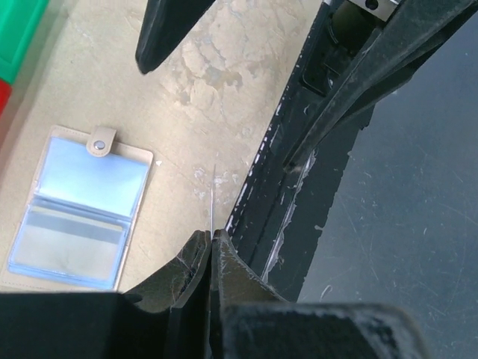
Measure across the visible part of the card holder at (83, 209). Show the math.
True size ≈ 10.3 cm
Edges: (27, 199), (132, 228)
Size in the image = √((132 − 27)² + (228 − 199)²) = 109 px
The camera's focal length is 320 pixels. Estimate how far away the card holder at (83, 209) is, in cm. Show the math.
Depth = focal length × true size / size in the image = 320 × 10.3 / 109 = 30.2 cm
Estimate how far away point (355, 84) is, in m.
0.109
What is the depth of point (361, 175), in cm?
41.4
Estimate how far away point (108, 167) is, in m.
0.318
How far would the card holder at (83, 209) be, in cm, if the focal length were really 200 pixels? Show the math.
Depth = focal length × true size / size in the image = 200 × 10.3 / 109 = 18.9 cm
